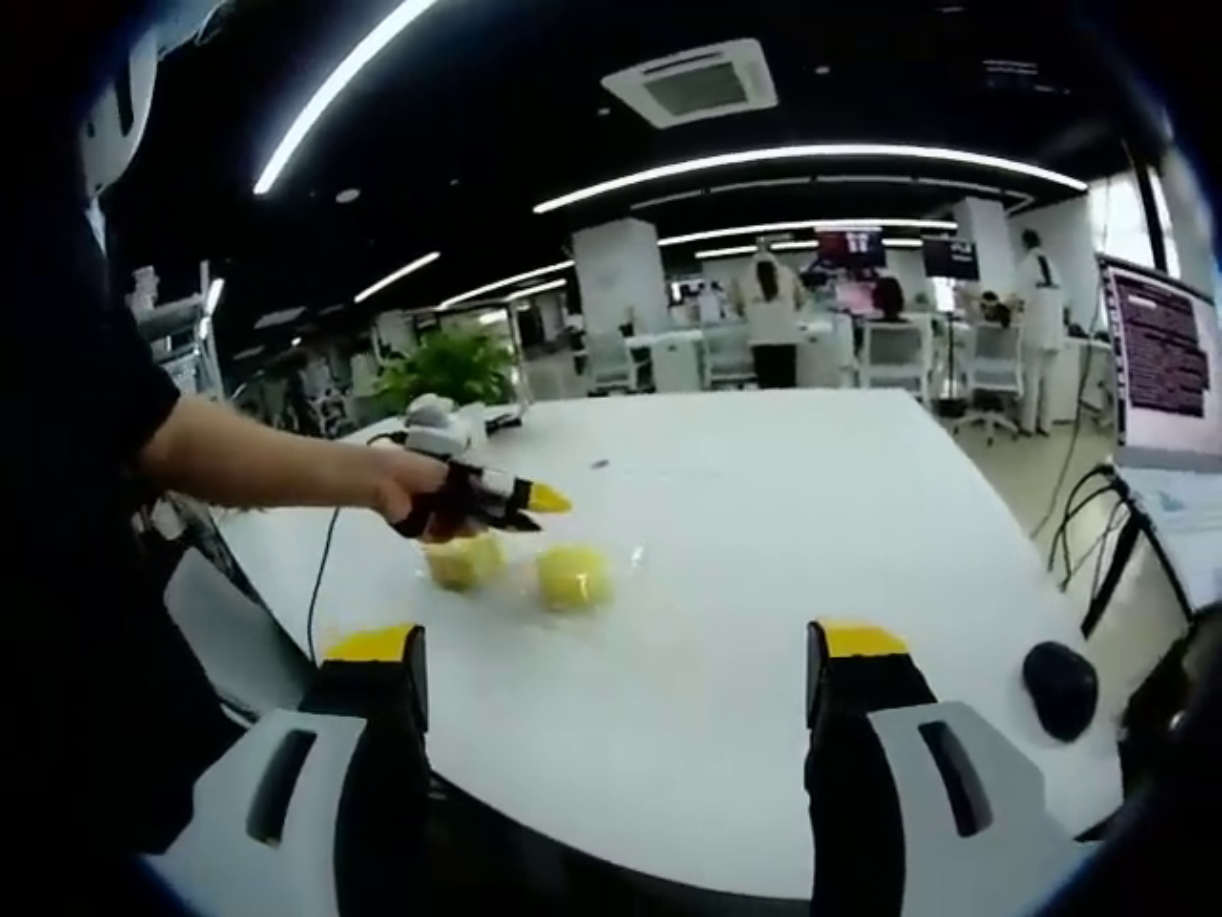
<question>Is a gripper opening of 100 mm too small to fit around the small yellow silicone block at pixel column 575, row 577?</question>
<answer>no</answer>
<question>If someone slid the small yellow silicone block at pixel column 575, row 577 over to the potted green plant, would it travel up or down in the frame?</question>
<answer>up</answer>
<question>For the small yellow silicone block at pixel column 575, row 577 to reach the potted green plant, which depth direction relative to the camera is needed: farther or closer?</question>
<answer>farther</answer>
